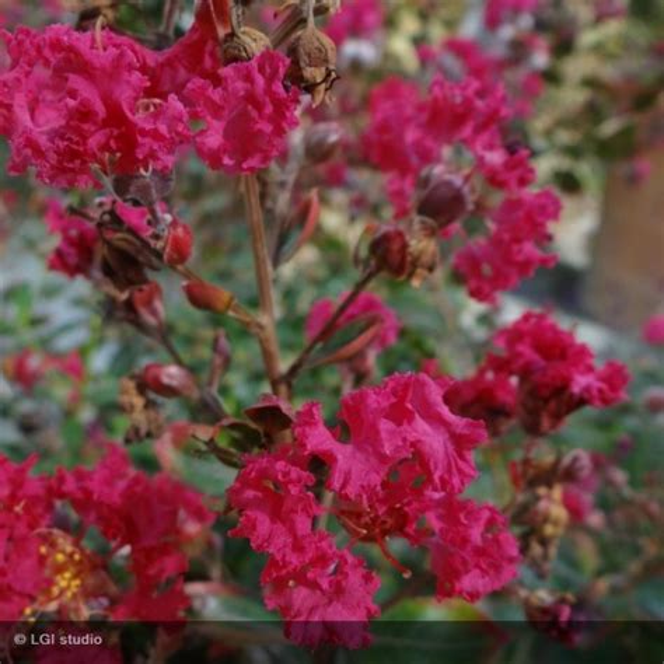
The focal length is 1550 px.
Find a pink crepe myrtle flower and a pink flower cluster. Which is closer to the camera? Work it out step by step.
Pink crepe myrtle flower: pixel (496, 170), depth ≈ 26.4 cm
Pink flower cluster: pixel (371, 509), depth ≈ 21.4 cm
Compare the depths: 21.4 < 26.4
Answer: pink flower cluster
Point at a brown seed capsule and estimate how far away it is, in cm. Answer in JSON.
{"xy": [313, 63], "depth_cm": 21.1}
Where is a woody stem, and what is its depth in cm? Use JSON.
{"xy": [262, 283], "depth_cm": 23.5}
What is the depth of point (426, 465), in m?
0.21
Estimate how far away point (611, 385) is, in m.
0.25
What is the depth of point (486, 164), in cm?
26.3
